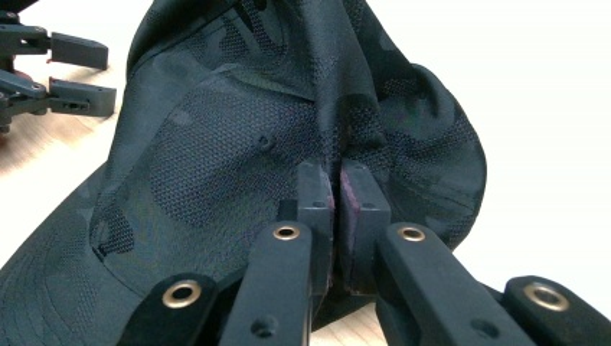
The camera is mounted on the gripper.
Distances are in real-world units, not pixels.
- I'm wondering how far pixel column 232, row 162 is from pixel column 516, row 16.
- 0.251 m.
- What distance is pixel column 81, row 74 from the camera at?
- 0.293 m.
- Could you work out the distance between pixel column 529, row 30 and pixel column 20, row 149?
- 0.401 m.
- Pixel column 81, row 74 from pixel column 520, row 153, distance?
- 0.363 m.
- What's the camera depth reading for pixel column 232, row 162?
- 0.118 m.
- Which one is closer to the lens, pixel column 110, row 22 or pixel column 520, row 153, in this image?
- Pixel column 520, row 153.
- Tell me the distance from the viewpoint to pixel column 516, row 16.
- 0.237 m.
